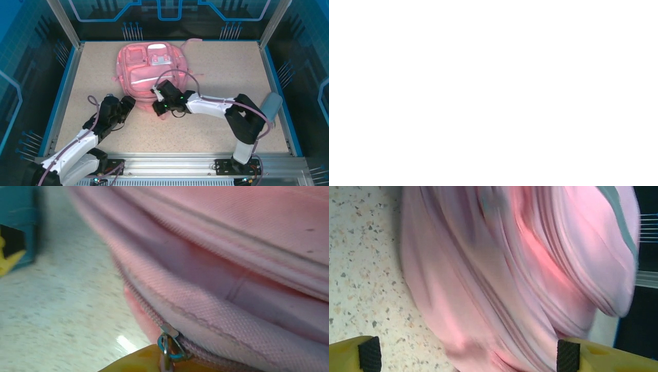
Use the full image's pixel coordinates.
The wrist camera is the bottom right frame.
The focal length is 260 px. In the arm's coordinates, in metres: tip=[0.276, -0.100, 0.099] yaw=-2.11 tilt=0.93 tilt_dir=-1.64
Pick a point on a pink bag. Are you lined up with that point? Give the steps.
Pink bag: at (516, 229)
Spot straight below the gripper: (351, 303)
Gap right in the picture: about 0.050 m
Gap up in the picture: about 0.043 m
Picture right, in the arm's axes = (cos(yaw), sin(yaw)) = (cos(-2.11), sin(-2.11)) = (-0.513, -0.858)
Picture up, in the arm's axes = (-sin(yaw), cos(yaw)) = (0.858, -0.513)
Move = gap right * picture right + gap up * picture up = 0.050 * (-0.513, -0.858) + 0.043 * (0.858, -0.513) = (0.011, -0.065) m
Target = tip + move = (0.276, -0.100) + (0.011, -0.065) = (0.287, -0.165) m
Length of the move = sqrt(0.011^2 + (-0.065)^2) = 0.066 m
Lined up (within 0.02 m)? 0.066 >= 0.02, so no
